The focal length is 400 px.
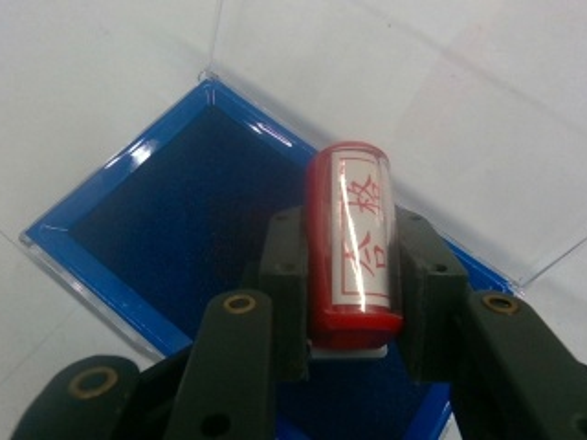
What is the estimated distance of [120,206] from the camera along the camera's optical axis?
13.0cm

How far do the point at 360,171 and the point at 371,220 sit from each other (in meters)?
0.01

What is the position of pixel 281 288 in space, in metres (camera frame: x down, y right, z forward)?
(0.013, -0.002, 0.074)

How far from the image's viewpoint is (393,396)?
0.12m

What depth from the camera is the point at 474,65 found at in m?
0.19

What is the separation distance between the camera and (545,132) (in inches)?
6.90

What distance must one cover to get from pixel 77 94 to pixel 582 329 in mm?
216

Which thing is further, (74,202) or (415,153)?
(415,153)

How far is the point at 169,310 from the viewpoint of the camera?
0.12 meters

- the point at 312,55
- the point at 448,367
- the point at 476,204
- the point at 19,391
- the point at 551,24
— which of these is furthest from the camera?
the point at 551,24

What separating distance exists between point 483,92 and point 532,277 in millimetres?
88

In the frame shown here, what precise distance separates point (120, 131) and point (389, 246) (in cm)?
12.2

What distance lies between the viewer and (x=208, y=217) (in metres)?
0.13

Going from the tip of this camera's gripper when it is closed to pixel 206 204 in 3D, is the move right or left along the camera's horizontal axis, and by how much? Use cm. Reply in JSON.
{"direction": "left", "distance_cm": 4.2}

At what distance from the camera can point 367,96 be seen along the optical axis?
0.574 feet

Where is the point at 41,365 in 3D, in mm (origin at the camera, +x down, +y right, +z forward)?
(45, -77, 125)

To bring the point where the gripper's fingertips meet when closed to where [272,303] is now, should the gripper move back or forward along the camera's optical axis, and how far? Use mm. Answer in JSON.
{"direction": "back", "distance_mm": 41}

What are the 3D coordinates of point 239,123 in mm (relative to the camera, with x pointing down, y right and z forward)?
(-35, -20, 147)

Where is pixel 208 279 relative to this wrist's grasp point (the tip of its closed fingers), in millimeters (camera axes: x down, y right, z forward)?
(12, -39, 12)

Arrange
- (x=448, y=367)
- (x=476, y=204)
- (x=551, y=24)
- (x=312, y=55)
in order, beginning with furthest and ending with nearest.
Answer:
(x=551, y=24) > (x=312, y=55) > (x=476, y=204) > (x=448, y=367)

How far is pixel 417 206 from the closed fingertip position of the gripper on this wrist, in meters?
0.06

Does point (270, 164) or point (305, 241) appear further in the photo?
point (270, 164)

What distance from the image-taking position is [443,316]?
2.85 inches

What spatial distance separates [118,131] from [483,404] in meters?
0.15

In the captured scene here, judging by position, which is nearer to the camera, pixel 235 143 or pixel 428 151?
pixel 235 143

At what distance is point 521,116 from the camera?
0.584ft

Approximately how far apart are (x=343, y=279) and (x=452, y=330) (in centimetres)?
2.3
